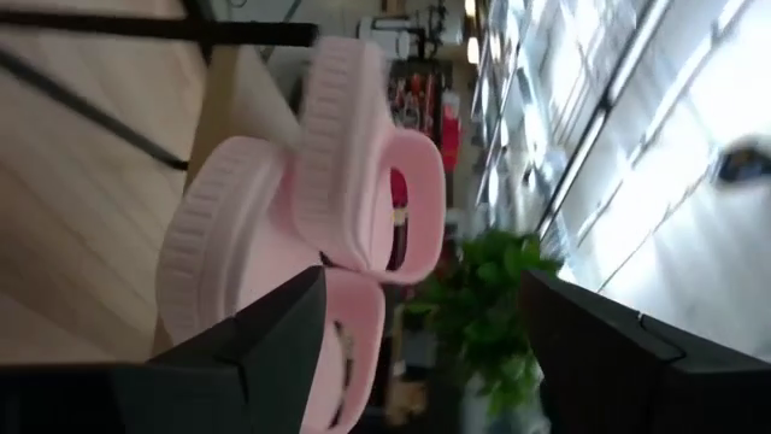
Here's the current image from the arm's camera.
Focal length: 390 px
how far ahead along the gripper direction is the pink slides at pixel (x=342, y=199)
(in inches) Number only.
1.5
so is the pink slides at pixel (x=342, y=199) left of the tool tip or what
yes
